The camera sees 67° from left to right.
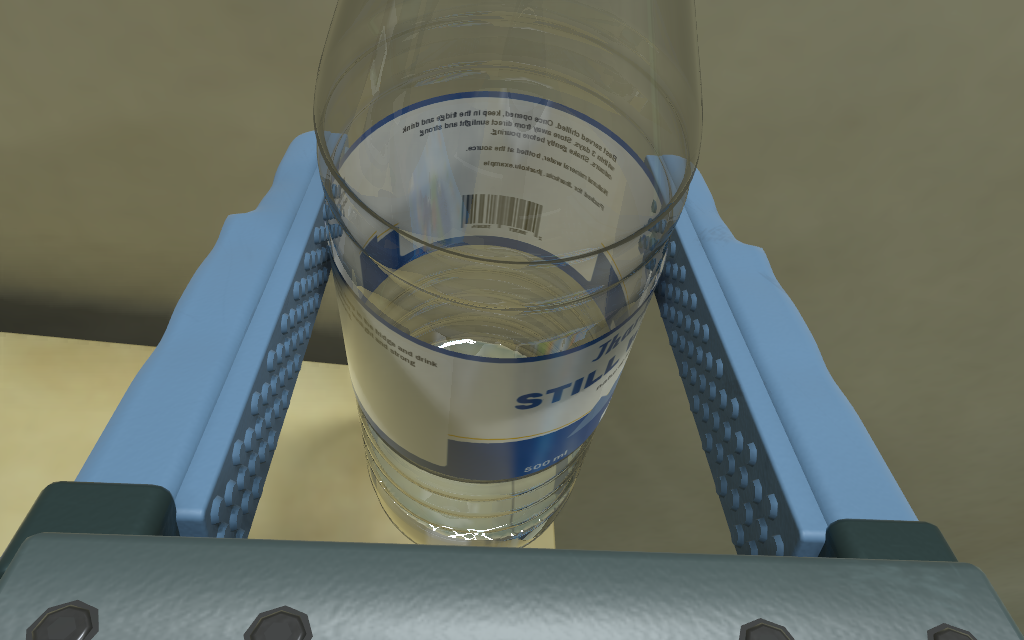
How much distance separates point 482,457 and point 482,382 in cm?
3.0

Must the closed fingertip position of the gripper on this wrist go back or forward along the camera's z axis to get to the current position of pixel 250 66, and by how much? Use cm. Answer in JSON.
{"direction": "forward", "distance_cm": 3.4}

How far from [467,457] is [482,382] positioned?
0.100 ft

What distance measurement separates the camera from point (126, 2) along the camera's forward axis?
0.18 m

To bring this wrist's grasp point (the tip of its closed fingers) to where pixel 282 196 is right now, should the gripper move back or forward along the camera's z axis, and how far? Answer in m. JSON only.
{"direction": "back", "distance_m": 0.033}

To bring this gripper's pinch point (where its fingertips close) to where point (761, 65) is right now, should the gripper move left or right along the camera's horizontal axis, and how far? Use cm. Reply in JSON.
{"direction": "right", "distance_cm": 7.0}

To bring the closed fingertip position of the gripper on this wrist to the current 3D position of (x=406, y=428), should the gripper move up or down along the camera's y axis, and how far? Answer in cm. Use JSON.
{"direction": "down", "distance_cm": 5.2}

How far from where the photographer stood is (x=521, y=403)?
0.446ft

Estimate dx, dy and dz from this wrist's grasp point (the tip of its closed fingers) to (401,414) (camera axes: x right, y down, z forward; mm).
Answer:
(-18, 49, -17)

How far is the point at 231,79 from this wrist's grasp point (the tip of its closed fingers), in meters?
0.09

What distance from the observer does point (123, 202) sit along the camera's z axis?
0.782 ft

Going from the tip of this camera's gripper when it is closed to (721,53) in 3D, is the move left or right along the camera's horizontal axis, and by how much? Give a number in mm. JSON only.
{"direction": "right", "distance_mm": 58}

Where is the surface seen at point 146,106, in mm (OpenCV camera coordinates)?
(-100, -58, 209)

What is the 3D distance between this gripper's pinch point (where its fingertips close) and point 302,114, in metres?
0.08

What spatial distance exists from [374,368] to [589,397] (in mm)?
41

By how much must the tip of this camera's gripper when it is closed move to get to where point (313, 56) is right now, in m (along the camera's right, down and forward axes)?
(-0.048, -0.038, 0.032)

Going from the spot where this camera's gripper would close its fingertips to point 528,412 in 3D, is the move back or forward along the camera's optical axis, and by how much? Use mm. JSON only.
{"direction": "back", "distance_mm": 26}

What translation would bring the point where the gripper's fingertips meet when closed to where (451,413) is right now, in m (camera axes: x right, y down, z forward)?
(-0.008, 0.047, -0.026)

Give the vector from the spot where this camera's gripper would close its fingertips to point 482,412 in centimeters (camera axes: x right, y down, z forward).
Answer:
(-0.2, 4.7, -2.8)

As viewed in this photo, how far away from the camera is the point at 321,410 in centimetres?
27.6
